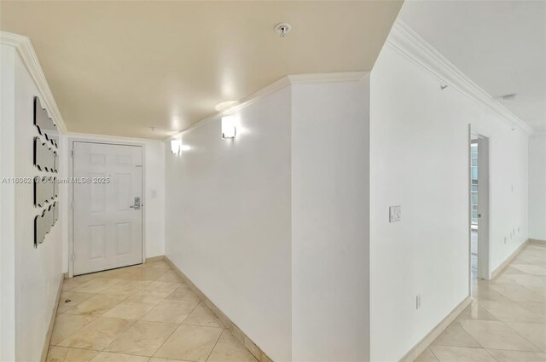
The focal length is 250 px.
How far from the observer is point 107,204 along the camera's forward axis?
13.2 ft

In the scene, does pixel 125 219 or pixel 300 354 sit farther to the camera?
pixel 125 219

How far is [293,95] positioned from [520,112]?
4404 mm

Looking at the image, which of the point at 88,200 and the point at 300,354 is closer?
the point at 300,354

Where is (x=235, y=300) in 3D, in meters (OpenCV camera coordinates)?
(-0.37, 1.15, 2.39)

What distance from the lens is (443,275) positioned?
239cm

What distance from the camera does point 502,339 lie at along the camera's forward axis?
2301 millimetres

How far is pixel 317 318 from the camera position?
1732 mm

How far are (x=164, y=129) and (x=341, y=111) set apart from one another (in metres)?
2.81

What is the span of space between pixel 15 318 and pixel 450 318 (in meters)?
3.44

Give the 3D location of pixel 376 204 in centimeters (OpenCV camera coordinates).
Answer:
(71, 16, 169)

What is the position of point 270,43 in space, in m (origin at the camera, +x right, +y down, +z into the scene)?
(-0.02, -0.72, 1.30)

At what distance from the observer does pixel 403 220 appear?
1.92 m

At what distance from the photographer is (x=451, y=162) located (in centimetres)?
251

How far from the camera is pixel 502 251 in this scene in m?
3.98

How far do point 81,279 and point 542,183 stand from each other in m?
9.05

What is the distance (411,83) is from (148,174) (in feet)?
13.6

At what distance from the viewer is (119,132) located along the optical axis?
3752mm

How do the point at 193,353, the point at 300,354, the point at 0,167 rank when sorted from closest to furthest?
the point at 0,167 < the point at 300,354 < the point at 193,353

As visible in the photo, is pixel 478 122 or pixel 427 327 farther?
pixel 478 122

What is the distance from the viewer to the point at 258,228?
81.2 inches

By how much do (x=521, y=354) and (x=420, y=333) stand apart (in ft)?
2.92

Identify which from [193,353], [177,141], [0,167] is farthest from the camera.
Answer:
[177,141]
